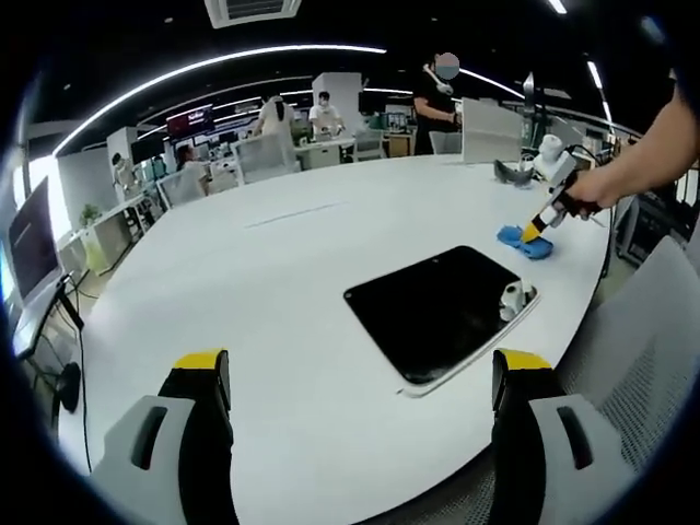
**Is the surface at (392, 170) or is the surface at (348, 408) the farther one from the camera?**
the surface at (392, 170)

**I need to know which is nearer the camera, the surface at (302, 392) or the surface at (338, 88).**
the surface at (302, 392)

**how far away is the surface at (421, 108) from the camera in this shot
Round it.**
around 1.41 m

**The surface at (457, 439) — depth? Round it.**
around 0.14 m

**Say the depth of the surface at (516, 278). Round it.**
around 0.29 m

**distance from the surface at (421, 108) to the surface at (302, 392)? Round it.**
around 1.81 m

